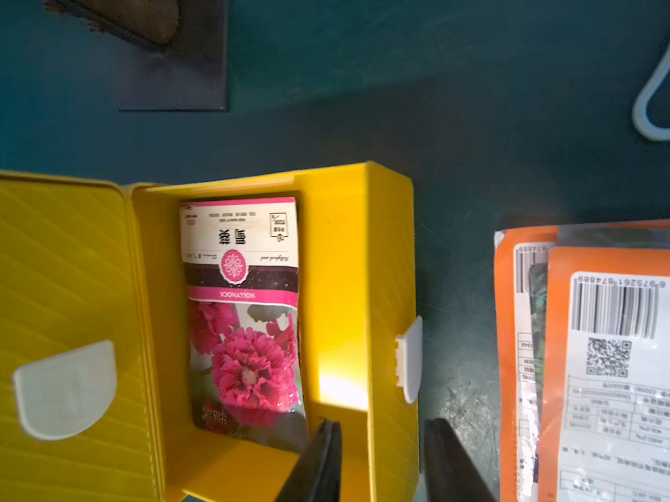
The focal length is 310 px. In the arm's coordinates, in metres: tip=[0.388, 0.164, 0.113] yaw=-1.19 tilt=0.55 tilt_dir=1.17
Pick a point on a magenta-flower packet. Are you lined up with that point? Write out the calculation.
Magenta-flower packet: at (239, 236)
Spot straight below the gripper: (451, 344)
Error right in the picture ≈ -0.139 m
Error up in the picture ≈ 0.060 m
Picture right, in the arm's axes = (cos(yaw), sin(yaw)) = (cos(-1.19), sin(-1.19)) = (0.372, -0.928)
Picture up, in the arm's axes = (-sin(yaw), cos(yaw)) = (0.928, 0.372)
Move = error right × picture right + error up × picture up = -0.139 × (0.372, -0.928) + 0.060 × (0.928, 0.372) = (0.004, 0.151) m
Target = tip + move = (0.388, 0.164) + (0.004, 0.151) = (0.392, 0.315) m
Length of the move = √(0.004² + 0.151²) = 0.151 m
Lined up (within 0.02 m)? 0.151 ≥ 0.02, so no
